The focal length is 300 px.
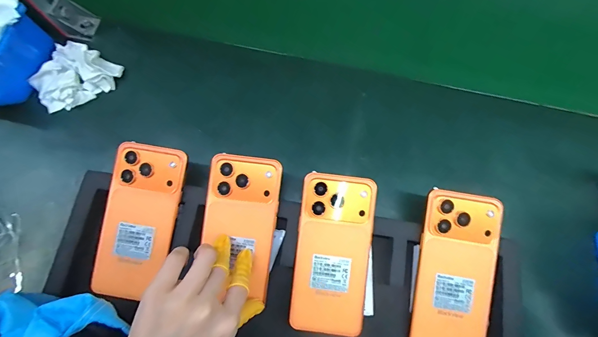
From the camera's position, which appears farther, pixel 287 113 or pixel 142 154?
pixel 287 113

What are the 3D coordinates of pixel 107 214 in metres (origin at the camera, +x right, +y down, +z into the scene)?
(-0.203, 0.049, 0.320)

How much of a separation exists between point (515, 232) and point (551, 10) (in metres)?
1.112

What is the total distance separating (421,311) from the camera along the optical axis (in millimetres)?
309

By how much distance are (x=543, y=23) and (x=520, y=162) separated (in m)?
1.058

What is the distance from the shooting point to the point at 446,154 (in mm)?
388

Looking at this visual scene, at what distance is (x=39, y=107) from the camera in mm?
378

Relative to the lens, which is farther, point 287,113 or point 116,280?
point 287,113

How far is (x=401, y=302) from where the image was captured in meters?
0.321

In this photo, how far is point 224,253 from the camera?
28.5cm

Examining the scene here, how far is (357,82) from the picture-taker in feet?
1.312

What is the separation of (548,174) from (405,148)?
6.90 inches

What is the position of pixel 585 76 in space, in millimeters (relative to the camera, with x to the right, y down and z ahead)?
(1006, -324, 1058)

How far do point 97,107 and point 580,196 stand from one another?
0.615 metres

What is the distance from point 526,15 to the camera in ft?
3.607

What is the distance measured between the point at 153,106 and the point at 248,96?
120 mm

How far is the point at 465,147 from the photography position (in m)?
0.386

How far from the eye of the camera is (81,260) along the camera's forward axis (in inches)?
12.36

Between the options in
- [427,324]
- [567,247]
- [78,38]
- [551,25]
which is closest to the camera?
[427,324]

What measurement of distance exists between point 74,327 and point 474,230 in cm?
36.8

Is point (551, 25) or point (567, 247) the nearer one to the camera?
point (567, 247)

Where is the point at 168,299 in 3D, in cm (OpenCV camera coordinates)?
(-9.8, 9.9, 22.6)

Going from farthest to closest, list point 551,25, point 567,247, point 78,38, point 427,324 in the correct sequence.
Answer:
point 551,25
point 78,38
point 567,247
point 427,324
